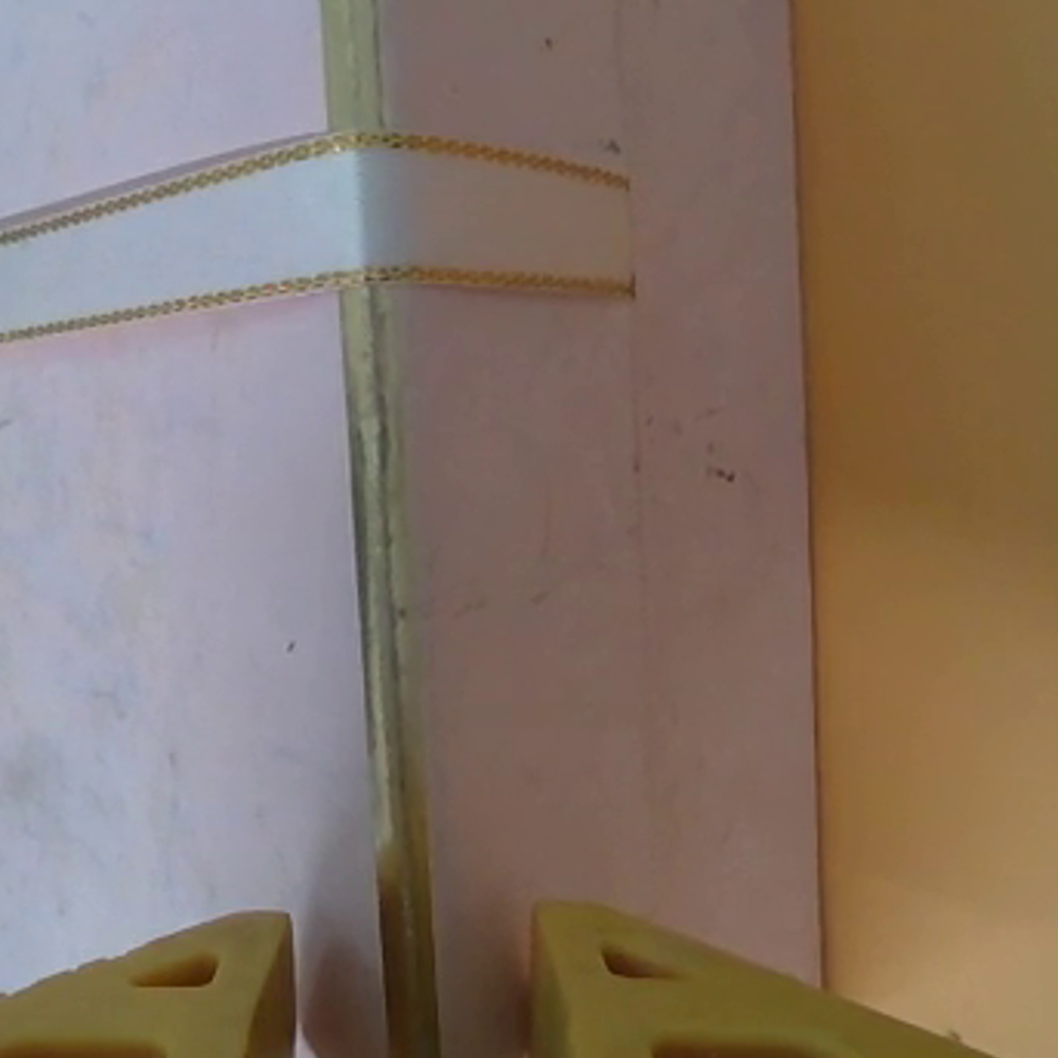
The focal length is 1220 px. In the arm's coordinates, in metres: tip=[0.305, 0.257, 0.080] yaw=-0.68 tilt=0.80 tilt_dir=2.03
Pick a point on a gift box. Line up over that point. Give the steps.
Gift box: pixel (223, 223)
Spot straight below the gripper: (415, 961)
Error right in the image ≈ -0.013 m
Error up in the image ≈ 0.056 m
Image right, in the arm's axes = (cos(yaw), sin(yaw)) = (cos(-0.68), sin(-0.68)) = (0.778, -0.629)
Image up, in the arm's axes = (-sin(yaw), cos(yaw)) = (0.629, 0.778)
Move = error right × image right + error up × image up = -0.013 × (0.778, -0.629) + 0.056 × (0.629, 0.778) = (0.025, 0.052) m
New position = tip + move = (0.305, 0.257) + (0.025, 0.052) = (0.330, 0.309) m
Length of the move = √(0.025² + 0.052²) = 0.058 m
Already lined up (within 0.02 m)? 0.058 ≥ 0.02, so no
